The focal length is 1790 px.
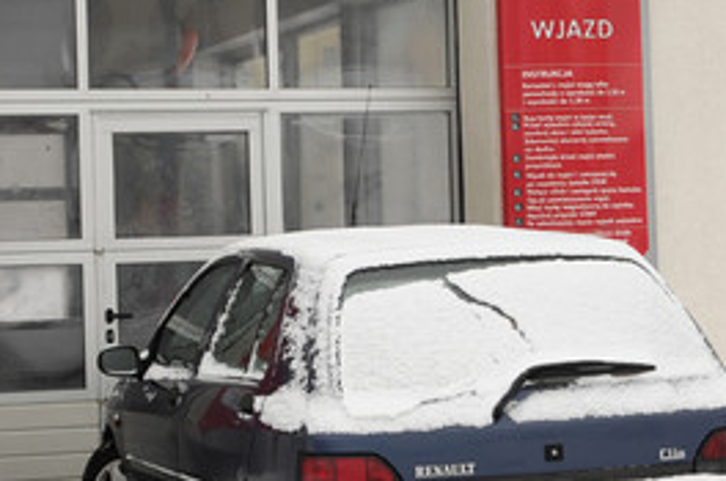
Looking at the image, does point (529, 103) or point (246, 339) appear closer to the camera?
point (246, 339)

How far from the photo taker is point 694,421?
19.8ft

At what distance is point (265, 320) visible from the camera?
6.68m

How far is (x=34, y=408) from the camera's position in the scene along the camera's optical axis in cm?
1052

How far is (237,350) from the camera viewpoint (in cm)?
691

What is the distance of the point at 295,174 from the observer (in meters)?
11.2

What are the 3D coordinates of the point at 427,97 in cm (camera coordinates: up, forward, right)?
(92, 1149, 42)

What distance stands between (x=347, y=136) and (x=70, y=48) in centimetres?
183

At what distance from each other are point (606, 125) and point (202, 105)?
98.5 inches

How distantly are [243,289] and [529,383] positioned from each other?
1682mm

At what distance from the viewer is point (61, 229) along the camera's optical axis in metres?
10.7

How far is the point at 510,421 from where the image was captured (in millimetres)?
5831

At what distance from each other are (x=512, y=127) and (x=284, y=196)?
1.48 metres

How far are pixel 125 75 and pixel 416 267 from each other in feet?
16.1

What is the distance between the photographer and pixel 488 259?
20.9 feet

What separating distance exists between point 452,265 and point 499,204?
4735 mm

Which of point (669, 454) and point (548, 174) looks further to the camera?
point (548, 174)

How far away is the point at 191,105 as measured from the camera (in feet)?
35.8

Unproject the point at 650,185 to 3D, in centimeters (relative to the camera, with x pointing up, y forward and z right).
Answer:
(34, 1122, 180)

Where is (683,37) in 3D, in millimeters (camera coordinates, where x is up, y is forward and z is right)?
(1289, 11343, 2029)
